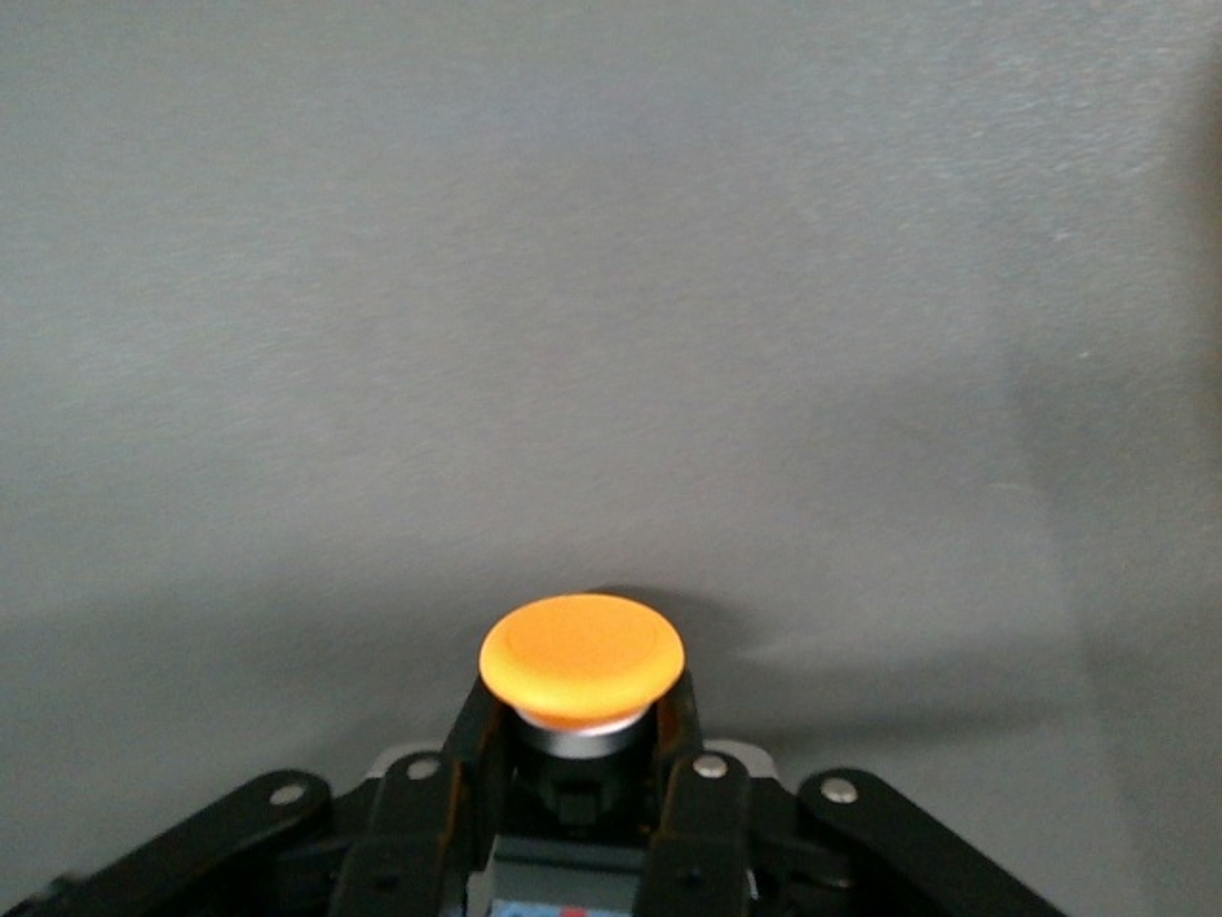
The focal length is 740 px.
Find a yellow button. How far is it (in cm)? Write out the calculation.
Pixel: (579, 669)
Endpoints: (480, 662), (684, 662)
Apparent span = 684 − 480 = 204 px
True span ≈ 3.8 cm
Distance from the camera = focal length × true span / apparent span = 740 × 3.8 / 204 = 13.8 cm
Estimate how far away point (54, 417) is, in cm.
17.9
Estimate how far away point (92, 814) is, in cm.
19.3
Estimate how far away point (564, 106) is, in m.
0.158
